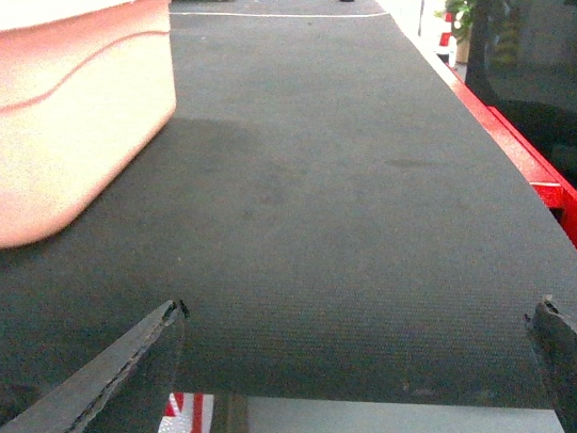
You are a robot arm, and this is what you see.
**Question:** What depth does the camera see the spot at (75, 114) at?
**Answer:** 11.5 inches.

**Question:** What depth does the camera see the spot at (160, 290) at?
**Answer:** 10.7 inches.

**Question:** What depth does the camera see the spot at (180, 315) at?
**Answer:** 4.2 inches.

**Question:** What depth does the camera see the spot at (346, 196) at?
**Answer:** 13.8 inches.

